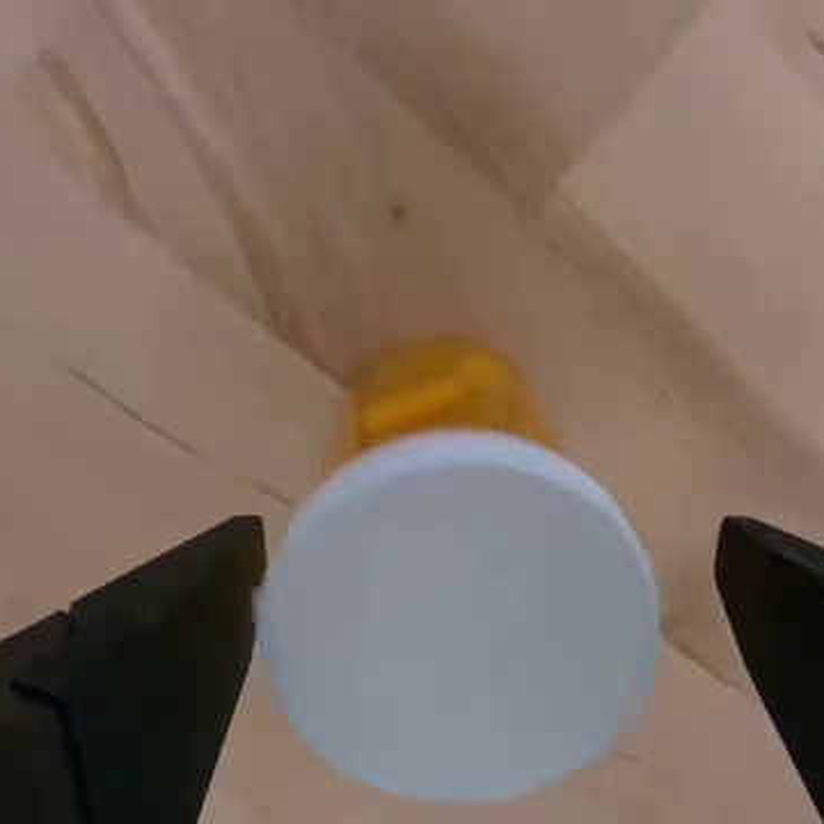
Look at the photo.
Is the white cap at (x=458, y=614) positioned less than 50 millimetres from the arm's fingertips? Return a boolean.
True
